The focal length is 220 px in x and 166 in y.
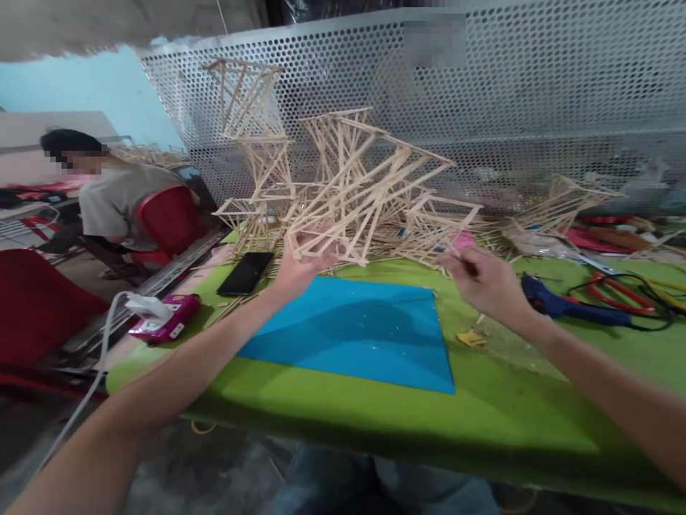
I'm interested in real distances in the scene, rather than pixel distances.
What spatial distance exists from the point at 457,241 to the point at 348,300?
36.4 centimetres

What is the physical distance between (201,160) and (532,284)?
83.7cm

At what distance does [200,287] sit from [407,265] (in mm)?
442

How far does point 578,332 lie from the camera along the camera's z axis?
364 millimetres

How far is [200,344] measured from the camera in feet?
0.848

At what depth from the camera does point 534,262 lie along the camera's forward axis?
1.672ft

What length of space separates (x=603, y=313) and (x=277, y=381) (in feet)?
1.608

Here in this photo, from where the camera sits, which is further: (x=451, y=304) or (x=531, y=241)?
(x=531, y=241)

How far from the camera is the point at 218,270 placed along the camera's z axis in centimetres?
48.4

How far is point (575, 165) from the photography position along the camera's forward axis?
2.285 feet

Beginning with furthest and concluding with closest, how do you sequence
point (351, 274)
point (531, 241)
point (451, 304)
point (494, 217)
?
point (494, 217) > point (531, 241) > point (351, 274) > point (451, 304)

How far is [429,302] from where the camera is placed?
0.406m

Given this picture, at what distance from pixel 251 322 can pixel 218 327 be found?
4.0 centimetres

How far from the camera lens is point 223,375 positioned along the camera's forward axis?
0.287m

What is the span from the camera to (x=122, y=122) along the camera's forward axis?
161.5 centimetres

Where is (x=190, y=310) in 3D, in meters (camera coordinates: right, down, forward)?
(-0.270, 0.125, 0.374)

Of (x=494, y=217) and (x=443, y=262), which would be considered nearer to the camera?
(x=443, y=262)

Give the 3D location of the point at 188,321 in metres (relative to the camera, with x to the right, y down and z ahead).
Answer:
(-0.265, 0.146, 0.362)

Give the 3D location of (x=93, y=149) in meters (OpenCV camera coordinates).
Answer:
(-1.257, -0.721, 1.028)

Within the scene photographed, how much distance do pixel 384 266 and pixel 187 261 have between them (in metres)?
0.514

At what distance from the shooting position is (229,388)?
10.83 inches

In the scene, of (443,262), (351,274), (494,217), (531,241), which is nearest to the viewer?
(443,262)

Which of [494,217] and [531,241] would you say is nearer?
[531,241]
